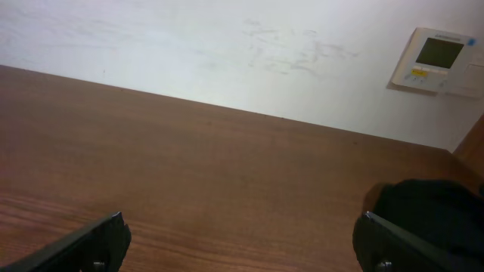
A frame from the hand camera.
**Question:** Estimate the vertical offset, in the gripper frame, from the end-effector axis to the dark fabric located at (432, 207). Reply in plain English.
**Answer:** You'd move 15.8 cm down.

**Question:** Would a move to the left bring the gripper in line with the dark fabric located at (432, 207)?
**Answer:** No

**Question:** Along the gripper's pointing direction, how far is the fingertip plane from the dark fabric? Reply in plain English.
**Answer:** That'd be 19.3 cm.

